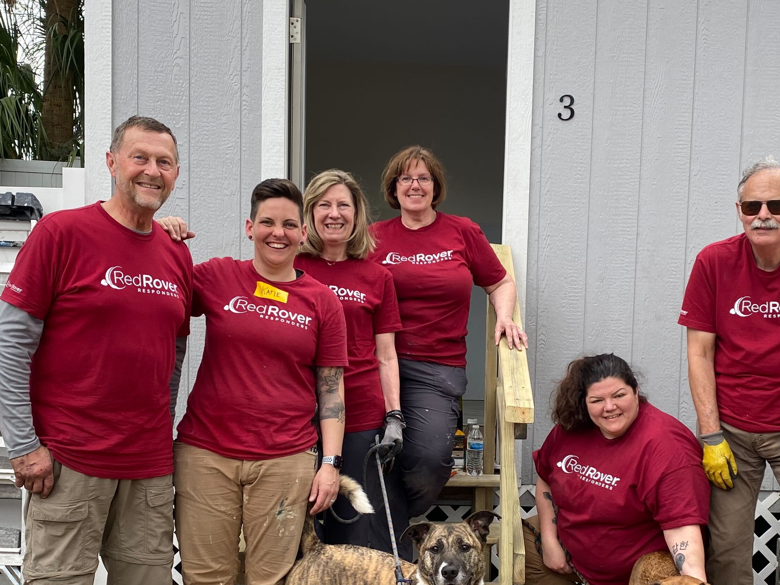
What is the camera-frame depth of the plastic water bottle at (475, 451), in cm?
479.3
